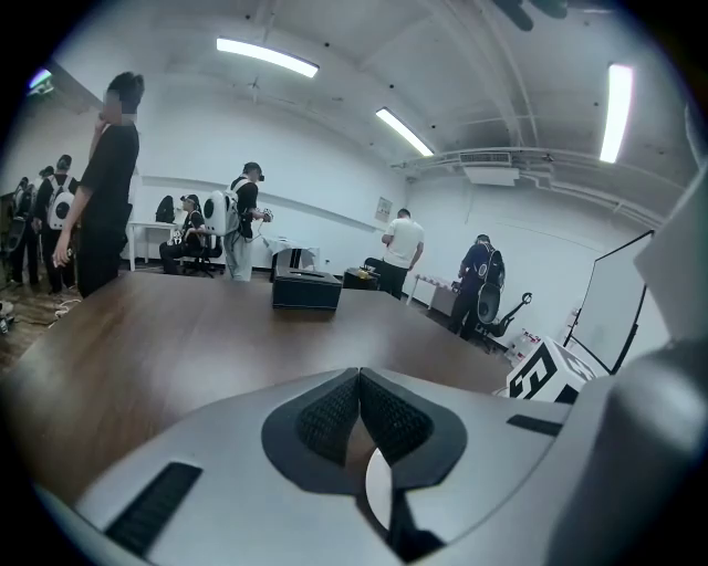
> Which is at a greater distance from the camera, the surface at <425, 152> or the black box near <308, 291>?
surface at <425, 152>
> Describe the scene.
A gripper is held over a brown table with a dark box at its far side, in a white-walled room with bright ceiling lights. Several people stand or sit around the room, and some of them wear large backpacks. A whiteboard on a stand and a black-and-white patterned cube are on the right.
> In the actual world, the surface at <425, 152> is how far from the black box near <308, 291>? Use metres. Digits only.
2.57
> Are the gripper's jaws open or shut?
The gripper's jaws are nearly shut, with their tips touching at the far end.
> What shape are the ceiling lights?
The ceiling lights are long, narrow rectangles.
